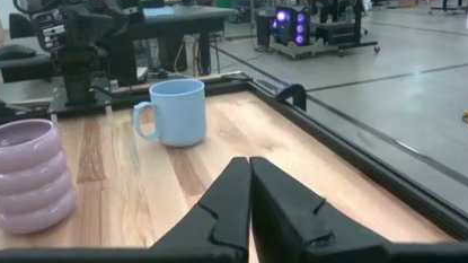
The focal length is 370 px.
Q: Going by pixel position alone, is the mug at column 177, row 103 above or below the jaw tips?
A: Above
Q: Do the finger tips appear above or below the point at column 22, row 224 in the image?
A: Above
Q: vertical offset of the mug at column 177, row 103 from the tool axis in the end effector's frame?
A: Down: 0.131 m
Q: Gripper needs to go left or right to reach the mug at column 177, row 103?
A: Left
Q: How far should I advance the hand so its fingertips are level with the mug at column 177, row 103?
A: 0.415 m
